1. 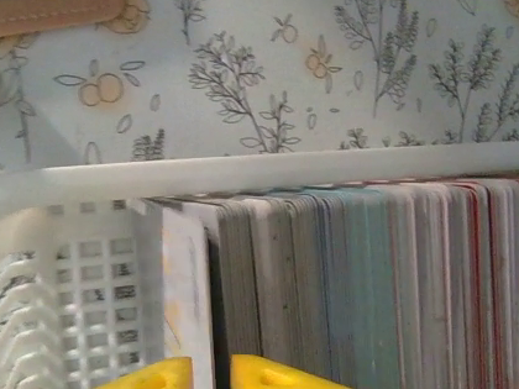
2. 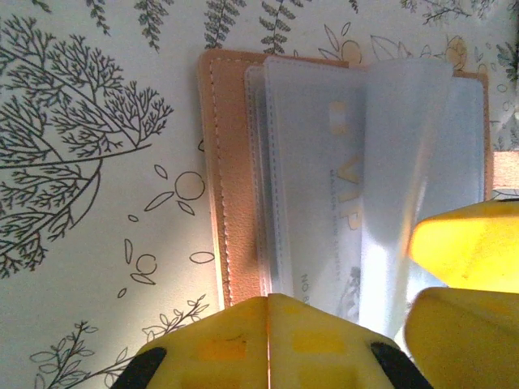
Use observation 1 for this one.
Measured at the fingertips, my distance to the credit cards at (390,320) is 50 mm.
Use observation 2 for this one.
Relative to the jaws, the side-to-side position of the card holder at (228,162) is 12 mm to the left.
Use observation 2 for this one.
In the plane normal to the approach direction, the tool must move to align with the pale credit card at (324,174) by 19 mm to the right and 31 mm up.
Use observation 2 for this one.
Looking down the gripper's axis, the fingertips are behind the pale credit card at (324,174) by 31 mm.
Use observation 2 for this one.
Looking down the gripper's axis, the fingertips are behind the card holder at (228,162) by 21 mm.
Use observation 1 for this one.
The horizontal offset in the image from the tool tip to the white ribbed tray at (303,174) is 24 mm to the right.
